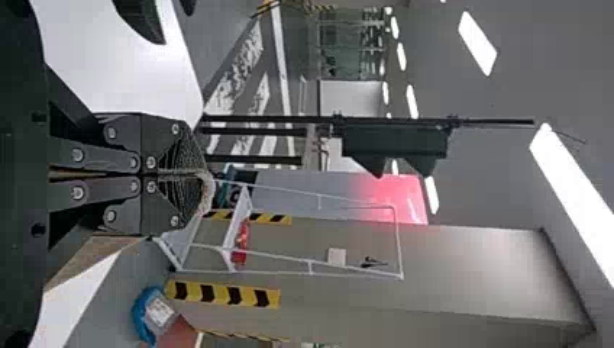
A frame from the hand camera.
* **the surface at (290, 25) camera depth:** 635.6 centimeters.
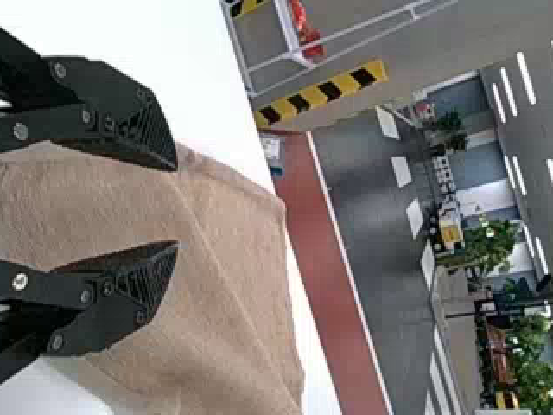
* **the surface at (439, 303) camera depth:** 624.5 centimeters.
